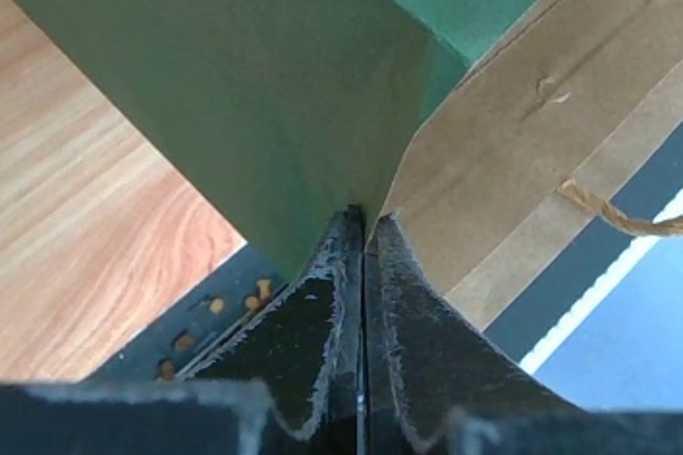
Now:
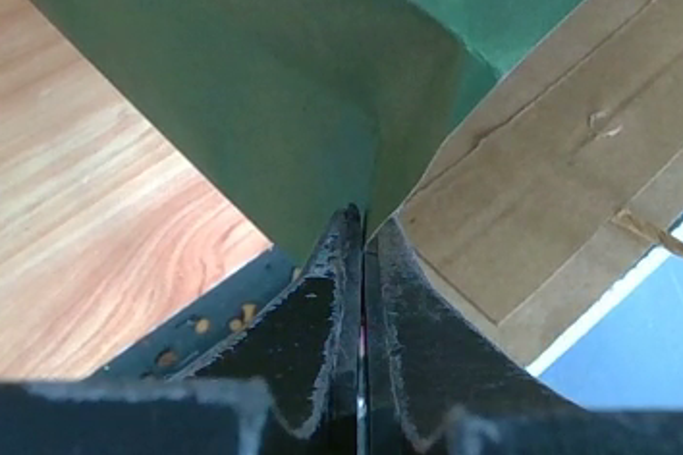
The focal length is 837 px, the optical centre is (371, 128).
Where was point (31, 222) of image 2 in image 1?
[25, 208]
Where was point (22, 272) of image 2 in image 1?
[21, 261]
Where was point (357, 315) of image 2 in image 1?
on the gripper
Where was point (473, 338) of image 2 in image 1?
on the gripper
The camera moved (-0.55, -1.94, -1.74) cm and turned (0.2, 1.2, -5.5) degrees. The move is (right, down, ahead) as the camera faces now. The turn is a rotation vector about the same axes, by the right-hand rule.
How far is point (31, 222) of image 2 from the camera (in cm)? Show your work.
Same point in image 1: (25, 208)
Lens distortion: small
Without the rotation = (25, 208) rotated by (-0.2, -1.2, 5.5) degrees = (-2, 177)
Parallax in y = 177 − 222 = -45 px
Pixels from centre = 177 − 128 = 49 px
Depth = (focal length × move down − pixels from centre × move ahead) ÷ parallax = (837 × (-1.94) − 49 × (-1.74)) ÷ (-45) = (-1623.78 − (-85.26)) ÷ (-45) = -1538.52 ÷ (-45) = 34.2 cm
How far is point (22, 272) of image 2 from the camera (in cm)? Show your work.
Same point in image 1: (21, 261)
Lens distortion: small
Without the rotation = (21, 261) rotated by (-0.2, -1.2, 5.5) degrees = (-11, 230)
Parallax in y = 230 − 272 = -42 px
Pixels from centre = 230 − 128 = 102 px
Depth = (focal length × move down − pixels from centre × move ahead) ÷ parallax = (837 × (-1.94) − 102 × (-1.74)) ÷ (-42) = (-1623.78 − (-177.48)) ÷ (-42) = -1446.3 ÷ (-42) = 34.4 cm
